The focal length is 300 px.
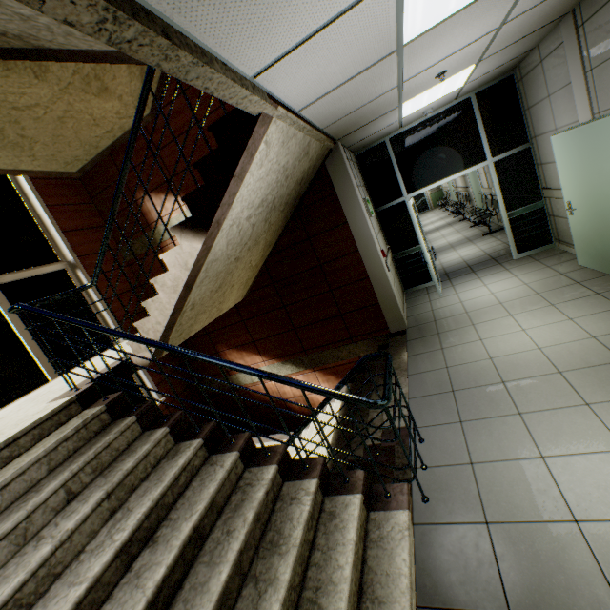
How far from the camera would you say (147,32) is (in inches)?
46.8

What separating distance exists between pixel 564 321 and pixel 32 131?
24.8 feet

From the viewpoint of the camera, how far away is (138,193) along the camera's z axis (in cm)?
598

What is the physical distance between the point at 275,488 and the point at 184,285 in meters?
2.05

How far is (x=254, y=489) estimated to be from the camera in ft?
7.46

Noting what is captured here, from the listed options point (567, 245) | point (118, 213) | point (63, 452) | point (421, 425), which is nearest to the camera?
point (63, 452)

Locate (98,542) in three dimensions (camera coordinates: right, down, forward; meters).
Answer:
(-1.29, 1.48, 1.90)

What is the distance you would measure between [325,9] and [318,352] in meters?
5.09

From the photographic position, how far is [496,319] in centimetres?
443

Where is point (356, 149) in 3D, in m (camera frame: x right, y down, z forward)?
(1.04, -3.12, 6.10)

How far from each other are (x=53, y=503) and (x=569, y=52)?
6.90 meters

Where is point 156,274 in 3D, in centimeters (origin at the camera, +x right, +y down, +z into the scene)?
(-318, -66, 654)

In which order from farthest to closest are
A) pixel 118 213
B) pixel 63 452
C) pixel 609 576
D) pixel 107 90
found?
1. pixel 118 213
2. pixel 107 90
3. pixel 63 452
4. pixel 609 576

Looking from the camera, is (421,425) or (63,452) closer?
(63,452)

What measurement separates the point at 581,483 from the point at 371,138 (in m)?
5.68

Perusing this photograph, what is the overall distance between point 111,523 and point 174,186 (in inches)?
210

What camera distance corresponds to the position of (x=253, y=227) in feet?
12.5

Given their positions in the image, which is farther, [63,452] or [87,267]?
[87,267]

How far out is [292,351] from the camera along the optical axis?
20.5 feet

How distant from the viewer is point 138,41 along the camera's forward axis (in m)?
1.21

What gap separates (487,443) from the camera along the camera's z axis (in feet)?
8.65

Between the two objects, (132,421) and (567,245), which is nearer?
(132,421)

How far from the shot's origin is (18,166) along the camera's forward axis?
4.98 metres
